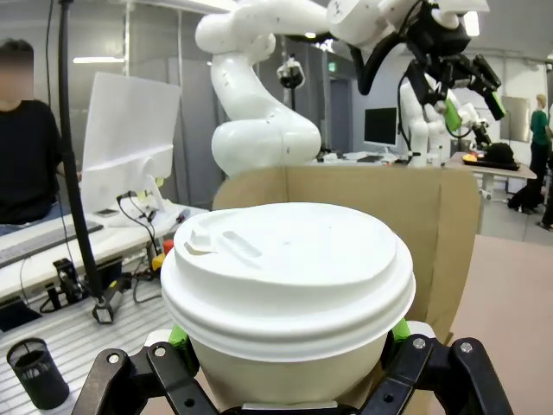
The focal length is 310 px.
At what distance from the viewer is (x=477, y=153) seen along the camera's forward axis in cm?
177.7

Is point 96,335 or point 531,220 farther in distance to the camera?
point 531,220

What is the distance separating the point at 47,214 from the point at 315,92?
4.828 metres

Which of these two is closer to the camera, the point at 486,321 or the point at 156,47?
the point at 486,321

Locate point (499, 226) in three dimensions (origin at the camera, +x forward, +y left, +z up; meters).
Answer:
(3.187, -2.757, -0.133)

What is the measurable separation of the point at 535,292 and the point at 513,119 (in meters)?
5.819

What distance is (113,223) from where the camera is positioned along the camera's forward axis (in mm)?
964

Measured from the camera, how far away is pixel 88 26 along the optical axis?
2136 millimetres

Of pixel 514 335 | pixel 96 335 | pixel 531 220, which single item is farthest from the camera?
pixel 531 220

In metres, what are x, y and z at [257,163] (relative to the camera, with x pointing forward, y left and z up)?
(0.634, 0.037, 0.106)

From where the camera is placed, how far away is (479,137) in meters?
1.713

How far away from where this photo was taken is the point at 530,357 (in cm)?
25.1

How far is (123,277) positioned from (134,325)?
21.8 centimetres

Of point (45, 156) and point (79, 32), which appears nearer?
point (45, 156)

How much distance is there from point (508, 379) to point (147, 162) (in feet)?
3.475

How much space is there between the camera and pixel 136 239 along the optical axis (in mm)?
827

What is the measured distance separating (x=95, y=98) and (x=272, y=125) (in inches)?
17.26

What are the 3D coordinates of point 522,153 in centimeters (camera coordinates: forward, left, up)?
(434.1, -443.3, 112.4)

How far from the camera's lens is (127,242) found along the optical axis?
2.658 ft

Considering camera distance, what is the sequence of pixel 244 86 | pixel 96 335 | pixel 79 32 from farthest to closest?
pixel 79 32 → pixel 244 86 → pixel 96 335

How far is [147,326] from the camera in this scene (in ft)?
1.999

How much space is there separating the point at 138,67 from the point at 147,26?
0.462 meters

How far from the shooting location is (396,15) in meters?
0.347
